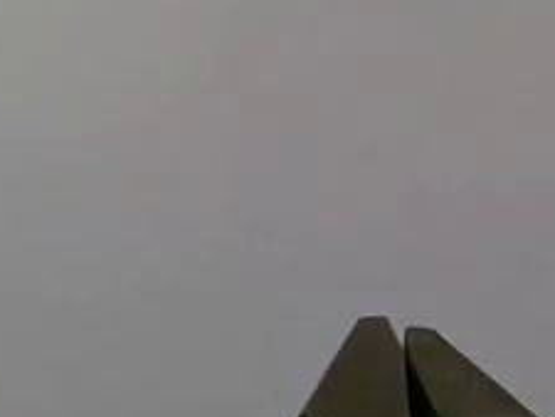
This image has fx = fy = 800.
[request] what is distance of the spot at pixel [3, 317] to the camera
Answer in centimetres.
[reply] I'd estimate 18.7cm.
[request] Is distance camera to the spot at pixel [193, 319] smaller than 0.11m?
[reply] no
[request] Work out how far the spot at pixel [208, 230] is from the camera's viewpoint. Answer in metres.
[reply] Looks like 0.197m.
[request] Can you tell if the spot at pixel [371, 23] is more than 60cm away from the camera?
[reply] no
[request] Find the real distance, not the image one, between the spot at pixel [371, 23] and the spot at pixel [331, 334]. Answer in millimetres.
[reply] Straight line: 110mm.
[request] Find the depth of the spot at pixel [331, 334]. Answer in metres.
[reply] 0.174m.
